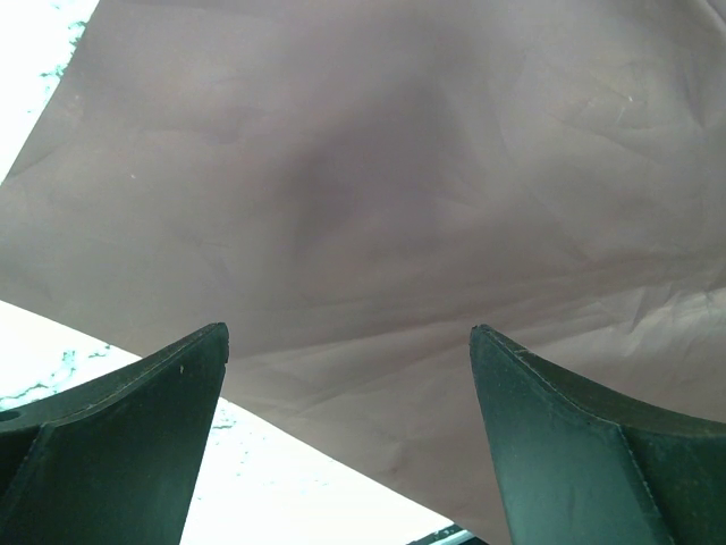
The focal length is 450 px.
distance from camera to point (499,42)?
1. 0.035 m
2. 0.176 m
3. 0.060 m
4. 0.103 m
2
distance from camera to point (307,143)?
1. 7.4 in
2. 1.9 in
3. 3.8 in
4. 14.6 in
1
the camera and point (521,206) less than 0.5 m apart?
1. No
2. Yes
2
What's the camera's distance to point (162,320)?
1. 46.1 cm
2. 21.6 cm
2
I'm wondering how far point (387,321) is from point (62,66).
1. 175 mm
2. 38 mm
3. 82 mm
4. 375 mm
1
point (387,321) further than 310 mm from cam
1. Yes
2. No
2
